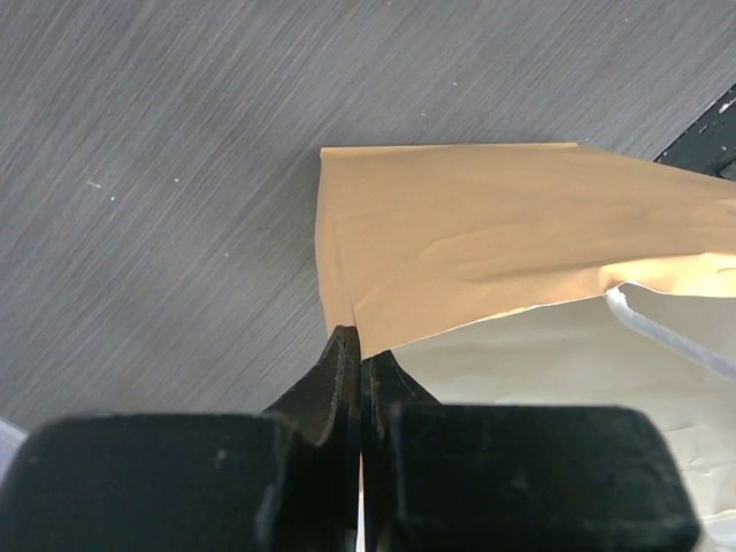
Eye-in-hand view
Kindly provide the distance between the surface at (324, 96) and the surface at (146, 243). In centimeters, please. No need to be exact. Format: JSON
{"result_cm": 20}
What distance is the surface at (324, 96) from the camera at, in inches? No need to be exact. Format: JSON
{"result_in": 14}
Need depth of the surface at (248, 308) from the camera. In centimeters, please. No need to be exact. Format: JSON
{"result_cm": 41}
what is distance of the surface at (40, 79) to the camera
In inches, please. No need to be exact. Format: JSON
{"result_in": 13}
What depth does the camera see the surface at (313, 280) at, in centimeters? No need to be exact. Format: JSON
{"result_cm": 41}
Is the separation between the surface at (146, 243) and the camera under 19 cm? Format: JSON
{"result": false}
